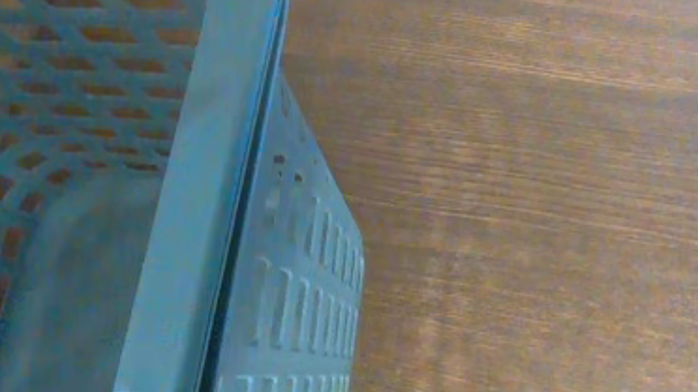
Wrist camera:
how far the point at column 563, row 377 from the point at column 614, row 100
Measure in millimeters. Around 187 mm.
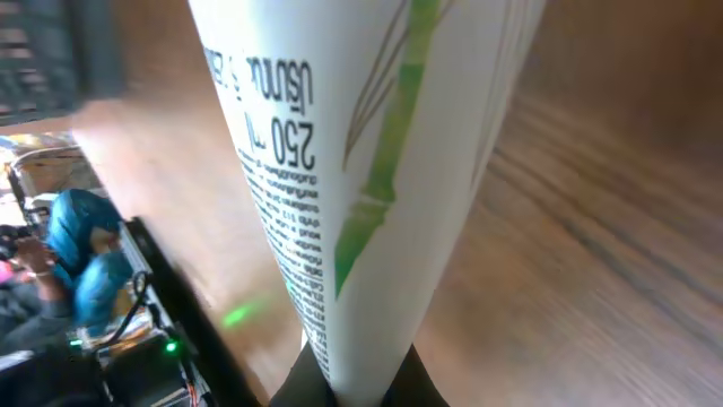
how far the point at column 141, row 263 from the point at column 197, row 83
Measure in millimeters. Around 283 mm.
